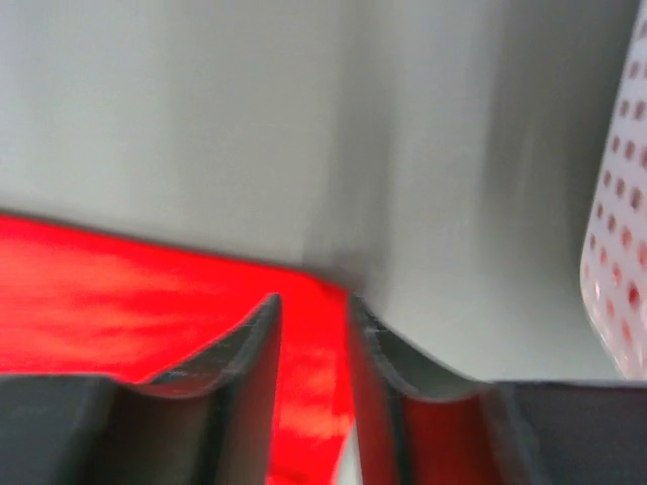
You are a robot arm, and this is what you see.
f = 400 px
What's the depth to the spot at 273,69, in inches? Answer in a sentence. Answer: It's 5.9 inches away.
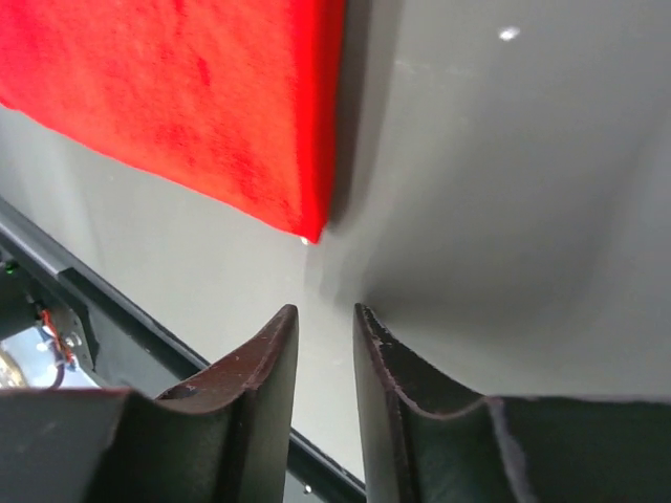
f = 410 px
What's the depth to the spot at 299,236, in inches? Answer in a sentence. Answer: It's 6.0 inches away.
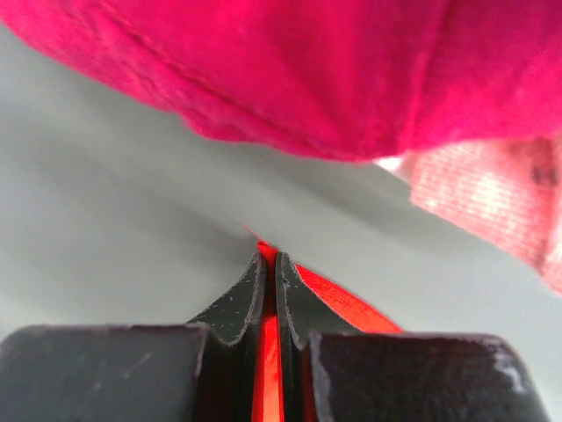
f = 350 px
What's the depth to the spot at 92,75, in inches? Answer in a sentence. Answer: It's 5.0 inches away.
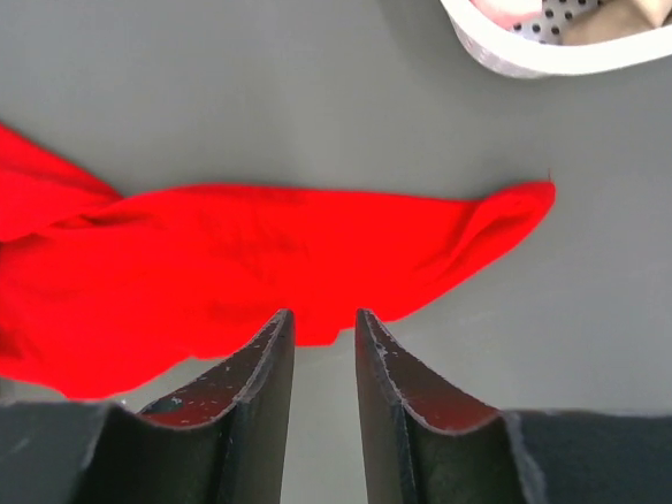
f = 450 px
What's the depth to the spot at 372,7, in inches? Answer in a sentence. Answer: It's 12.4 inches away.
